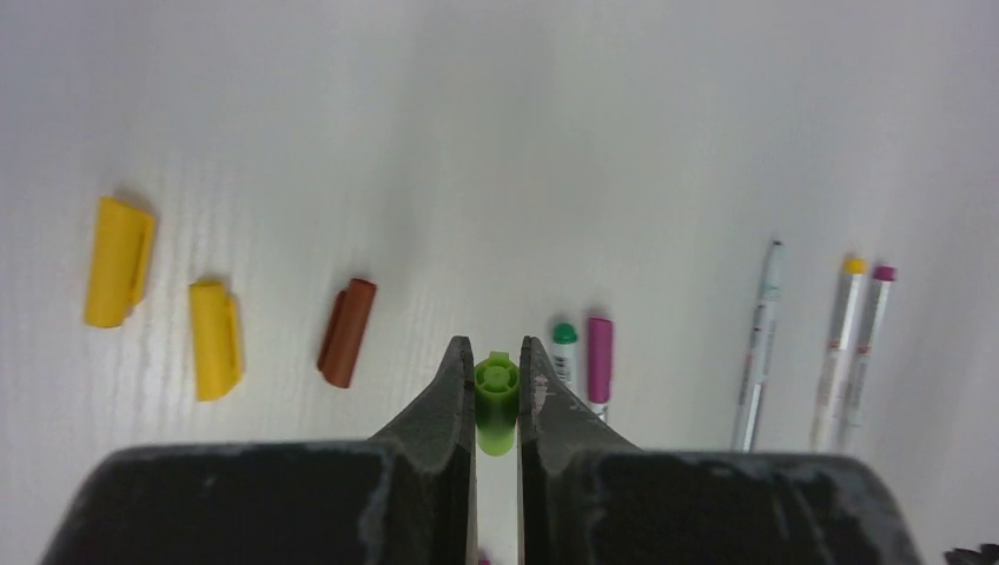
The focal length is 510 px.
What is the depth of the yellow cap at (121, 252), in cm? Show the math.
True size ≈ 4.1 cm
Edge pixels: (112, 326), (128, 204)
Apparent size = √((128 − 112)² + (326 − 204)²) = 123 px
Distance from the camera = focal length × true size / apparent size = 510 × 4.1 / 123 = 17.0 cm
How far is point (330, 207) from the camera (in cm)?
18.9
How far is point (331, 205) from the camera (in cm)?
18.8
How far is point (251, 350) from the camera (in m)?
0.190
